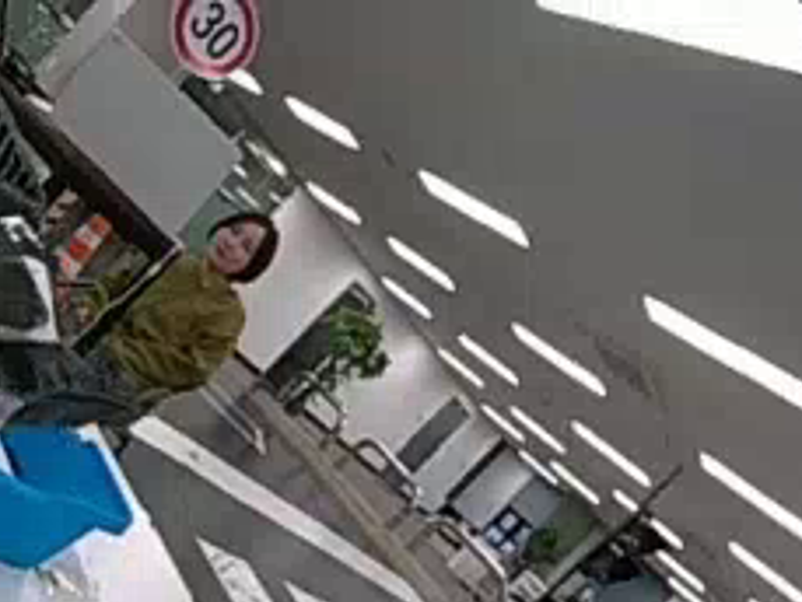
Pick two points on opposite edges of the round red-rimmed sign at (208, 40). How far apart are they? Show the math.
True span ≈ 40.7 cm
Opposite edges: (173, 40), (257, 40)
Apparent span = 257 - 173 = 84 px
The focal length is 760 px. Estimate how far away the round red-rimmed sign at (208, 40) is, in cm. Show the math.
Depth = focal length * true span / apparent span = 760 * 40.7 / 84 = 368.2 cm
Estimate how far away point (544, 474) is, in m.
8.245
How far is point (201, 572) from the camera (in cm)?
321.9
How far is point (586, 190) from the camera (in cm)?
423.1
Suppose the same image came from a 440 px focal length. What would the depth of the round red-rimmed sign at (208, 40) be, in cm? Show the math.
Depth = focal length * true span / apparent span = 440 * 40.7 / 84 = 213.2 cm
